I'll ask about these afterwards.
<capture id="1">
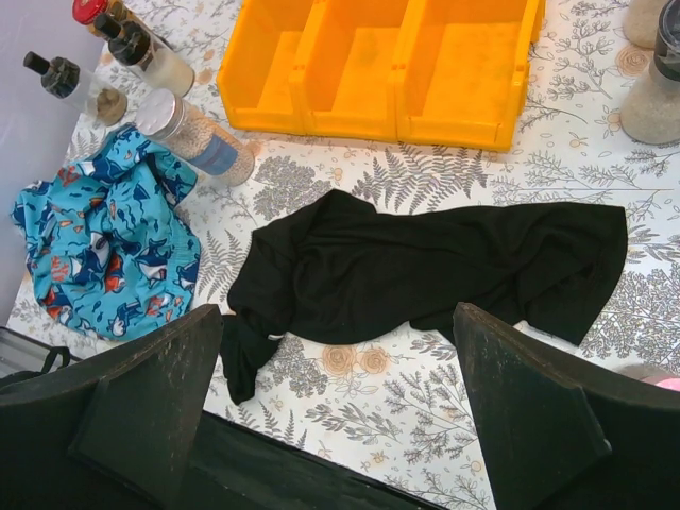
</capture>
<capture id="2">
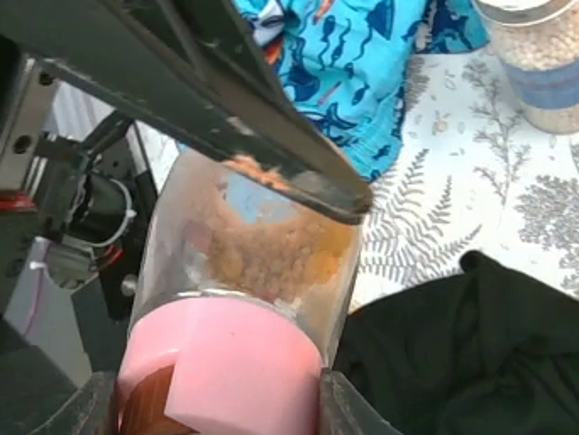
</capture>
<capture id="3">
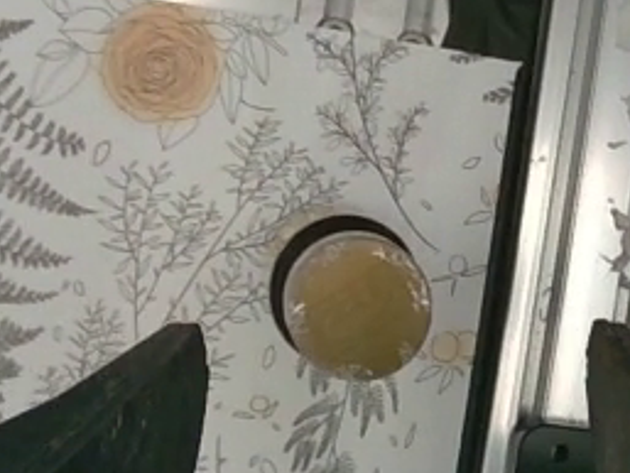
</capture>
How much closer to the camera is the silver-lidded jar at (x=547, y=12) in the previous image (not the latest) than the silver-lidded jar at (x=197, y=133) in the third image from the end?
13.4cm
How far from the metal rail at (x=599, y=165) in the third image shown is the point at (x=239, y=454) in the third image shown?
16.3cm
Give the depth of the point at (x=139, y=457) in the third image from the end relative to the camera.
9.0cm
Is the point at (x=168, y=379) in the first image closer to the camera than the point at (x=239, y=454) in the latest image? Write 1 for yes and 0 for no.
1
